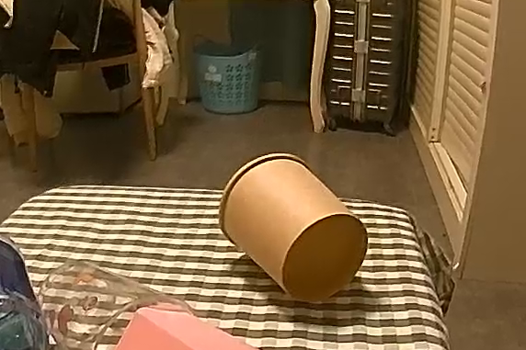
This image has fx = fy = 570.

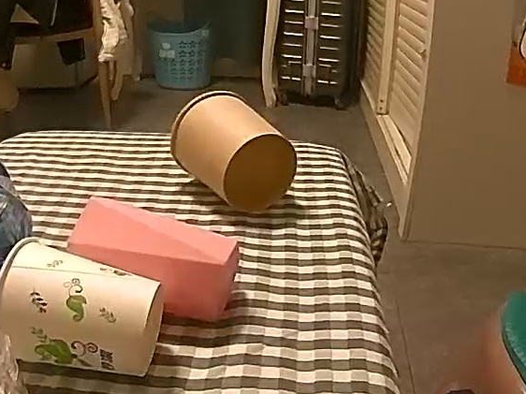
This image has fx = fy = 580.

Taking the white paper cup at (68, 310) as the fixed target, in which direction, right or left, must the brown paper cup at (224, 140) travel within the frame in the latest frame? left
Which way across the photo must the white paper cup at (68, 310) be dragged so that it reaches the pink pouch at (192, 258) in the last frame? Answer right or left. right
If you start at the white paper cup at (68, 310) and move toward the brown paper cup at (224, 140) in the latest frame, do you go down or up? up
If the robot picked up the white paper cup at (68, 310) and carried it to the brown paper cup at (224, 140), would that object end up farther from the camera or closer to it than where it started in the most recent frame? farther
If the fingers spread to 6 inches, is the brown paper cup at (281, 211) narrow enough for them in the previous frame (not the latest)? Yes
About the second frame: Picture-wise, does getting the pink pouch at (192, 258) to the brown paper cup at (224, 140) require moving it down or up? up
